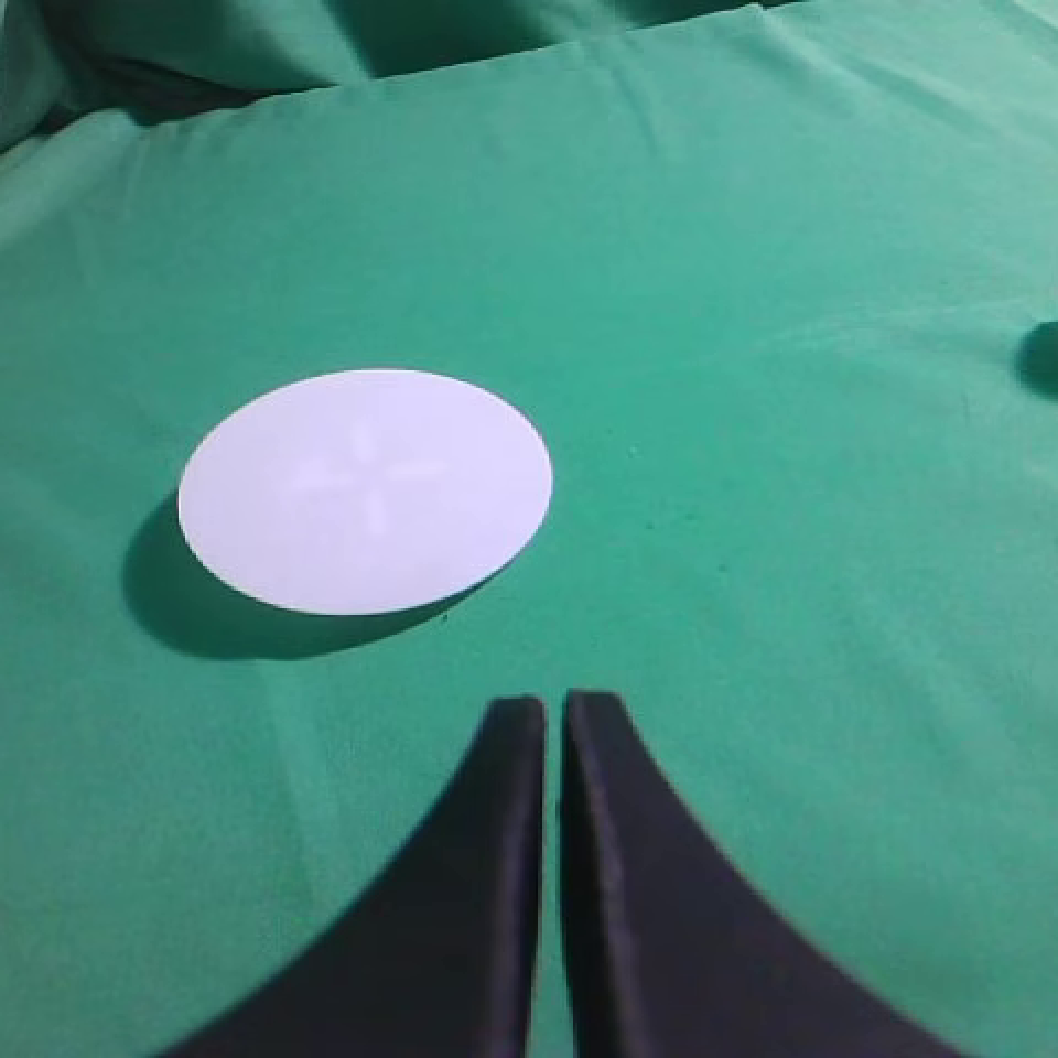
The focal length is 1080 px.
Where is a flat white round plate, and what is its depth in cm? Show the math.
Location: (366, 492)
Opposite edges: (179, 491), (552, 491)
Size in the image = 552 − 179 = 373 px
Actual size ≈ 11.8 cm
Distance = focal length × actual size / size in the image = 1080 × 11.8 / 373 = 34.2 cm
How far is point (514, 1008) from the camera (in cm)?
6.5
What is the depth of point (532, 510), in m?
0.331
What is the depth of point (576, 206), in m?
0.499
